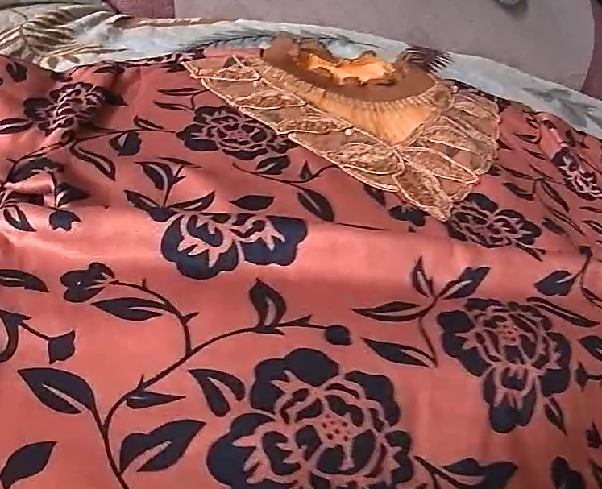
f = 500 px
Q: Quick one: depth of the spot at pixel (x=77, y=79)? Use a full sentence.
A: In this image, the depth of the spot at pixel (x=77, y=79) is roughly 34.3 cm.
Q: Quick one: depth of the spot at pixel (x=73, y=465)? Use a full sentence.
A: In this image, the depth of the spot at pixel (x=73, y=465) is roughly 14.0 cm.
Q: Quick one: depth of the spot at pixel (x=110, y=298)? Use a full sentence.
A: In this image, the depth of the spot at pixel (x=110, y=298) is roughly 19.4 cm.
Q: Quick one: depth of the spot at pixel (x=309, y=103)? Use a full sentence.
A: In this image, the depth of the spot at pixel (x=309, y=103) is roughly 37.5 cm.
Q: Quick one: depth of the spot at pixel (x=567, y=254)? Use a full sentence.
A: In this image, the depth of the spot at pixel (x=567, y=254) is roughly 26.1 cm.
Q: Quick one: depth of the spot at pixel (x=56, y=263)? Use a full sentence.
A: In this image, the depth of the spot at pixel (x=56, y=263) is roughly 20.6 cm.
